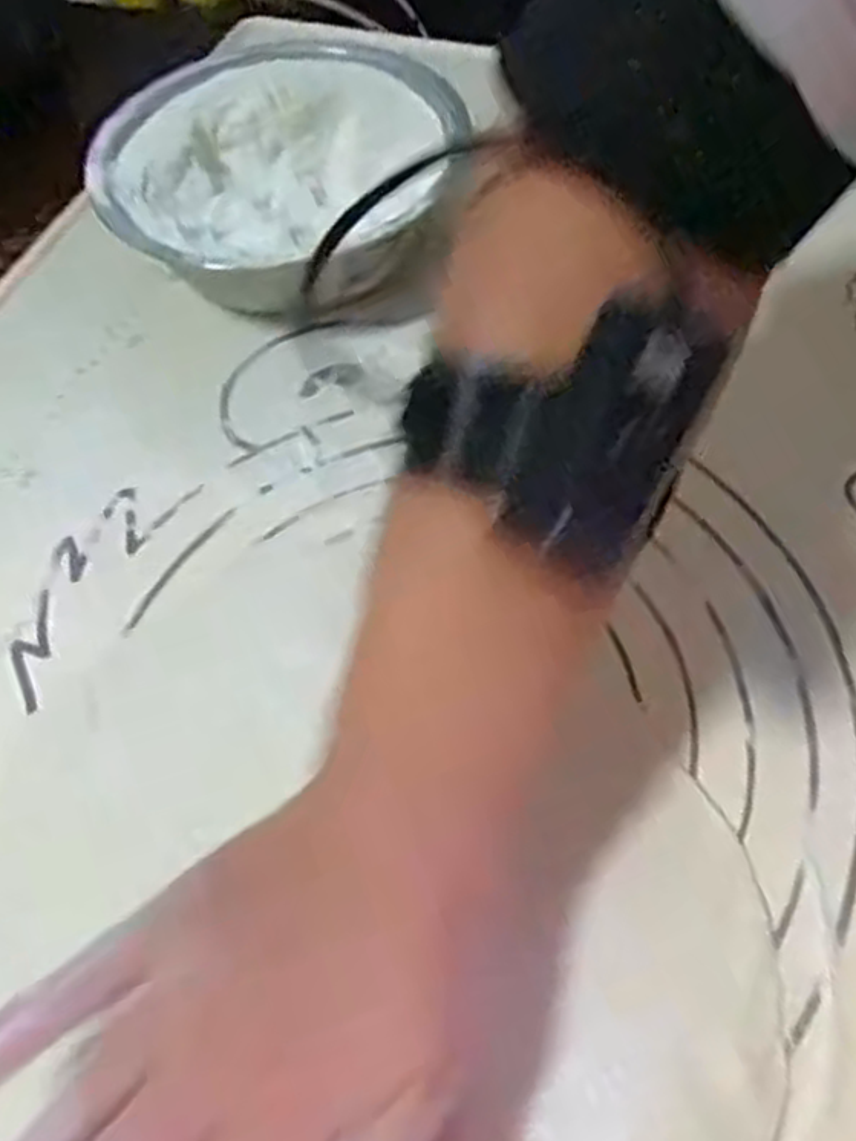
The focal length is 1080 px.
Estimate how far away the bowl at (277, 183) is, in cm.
52.0
